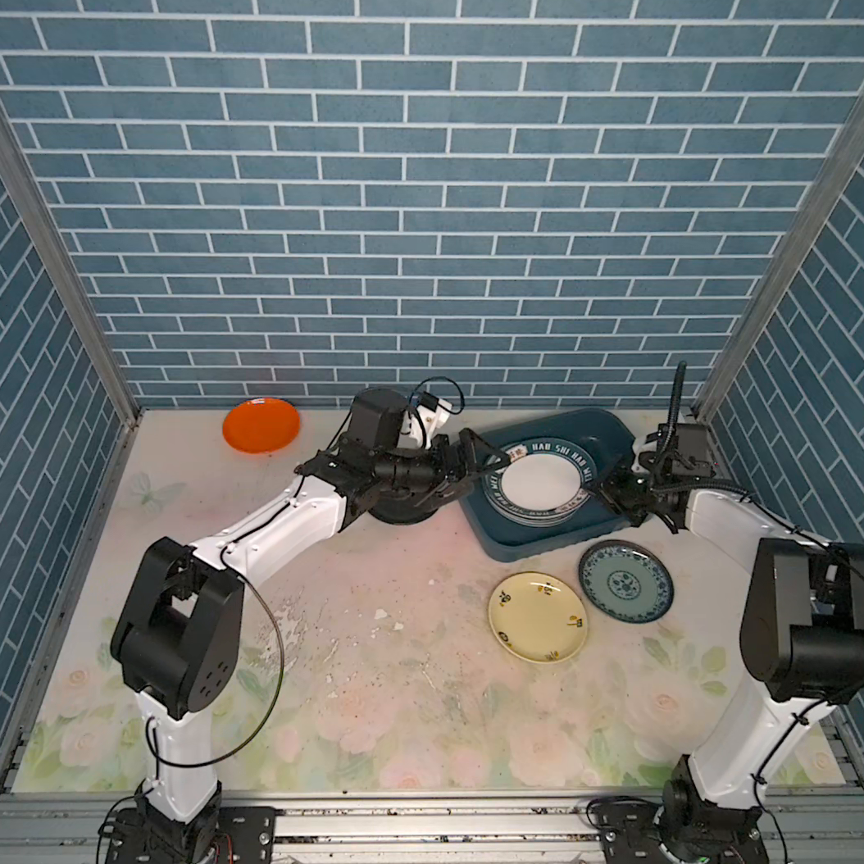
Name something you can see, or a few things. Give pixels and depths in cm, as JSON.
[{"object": "yellow floral plate", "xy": [534, 617], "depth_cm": 95.4}, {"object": "green blue floral plate", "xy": [629, 582], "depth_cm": 99.0}]
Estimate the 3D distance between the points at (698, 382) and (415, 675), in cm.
84.1
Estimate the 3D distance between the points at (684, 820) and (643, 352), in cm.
81.2
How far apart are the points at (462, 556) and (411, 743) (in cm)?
31.6
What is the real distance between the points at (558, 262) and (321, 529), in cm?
66.6
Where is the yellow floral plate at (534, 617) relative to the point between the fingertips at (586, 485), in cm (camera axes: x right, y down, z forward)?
-9.8, 20.7, -4.7
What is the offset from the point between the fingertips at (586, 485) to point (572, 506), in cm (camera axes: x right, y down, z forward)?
-3.1, 3.2, -2.6
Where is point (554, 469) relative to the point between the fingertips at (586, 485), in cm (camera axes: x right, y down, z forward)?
-2.9, -2.6, 9.2
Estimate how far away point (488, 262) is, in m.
1.022
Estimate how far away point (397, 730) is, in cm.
83.9
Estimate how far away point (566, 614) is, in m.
0.949
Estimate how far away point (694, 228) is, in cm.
98.5
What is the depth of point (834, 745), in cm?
84.2
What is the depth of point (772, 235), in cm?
99.6
